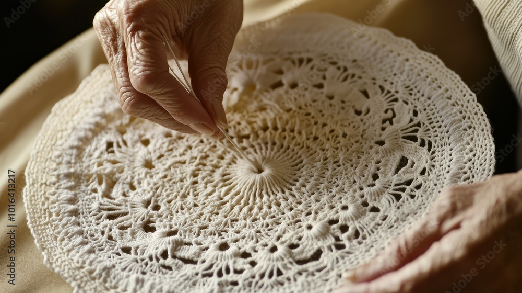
- Need depth of the thin needle near <193, 94> from the camera. No need to be exact.
- About 34 centimetres from the camera.
- What is the longest measurement of the thin needle near <193, 94>? No need to be exact.
- Roughly 9 centimetres at its longest.
